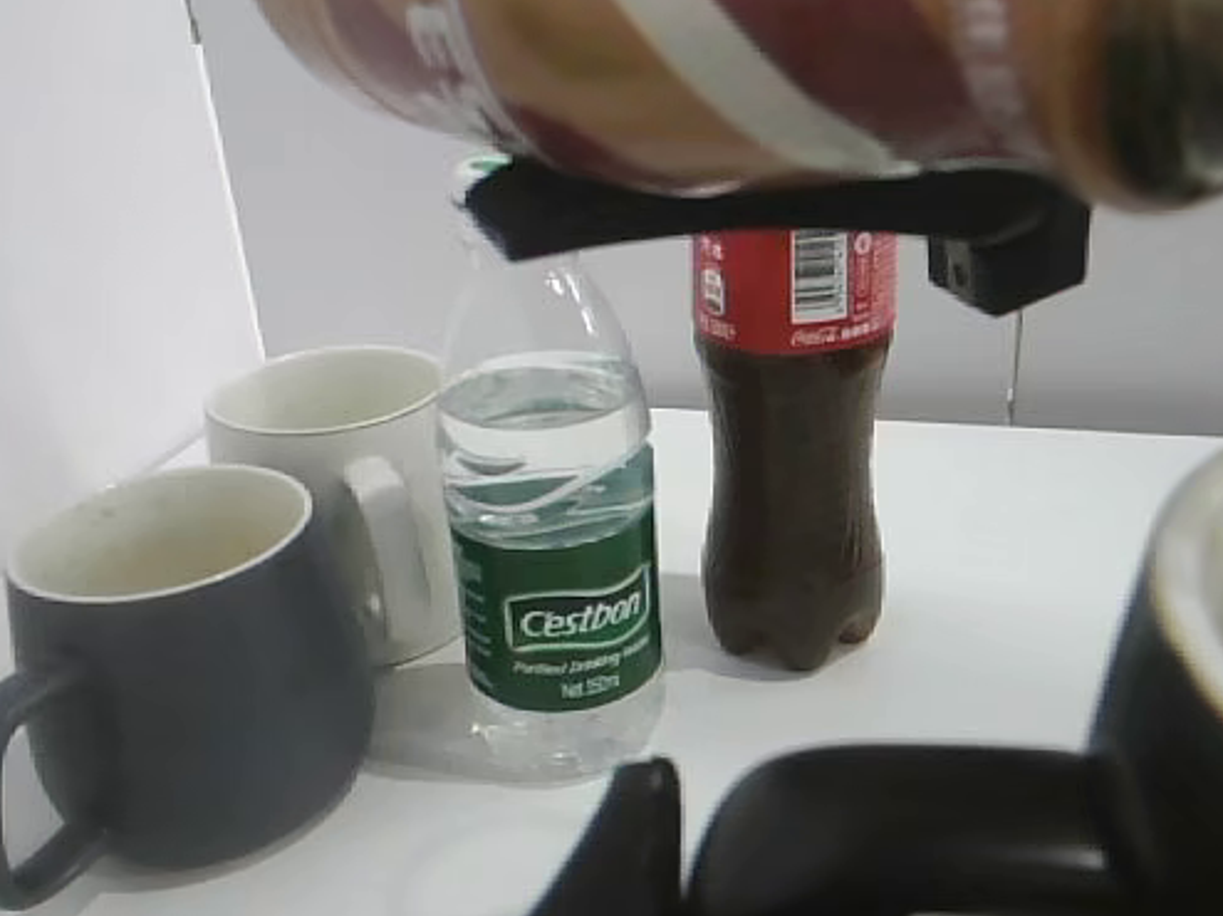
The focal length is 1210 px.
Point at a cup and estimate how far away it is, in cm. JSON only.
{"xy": [189, 691], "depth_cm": 30.9}
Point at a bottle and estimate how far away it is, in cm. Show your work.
Location: (545, 454)
Endpoints: (446, 505), (651, 495)
Apparent size = √((651 - 446)² + (505 - 495)²) = 205 px
Physical size ≈ 5.6 cm
Distance from the camera = focal length × physical size / apparent size = 1210 × 5.6 / 205 = 33.1 cm
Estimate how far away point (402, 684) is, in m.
0.409
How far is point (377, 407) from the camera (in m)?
0.438
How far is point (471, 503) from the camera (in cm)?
32.6
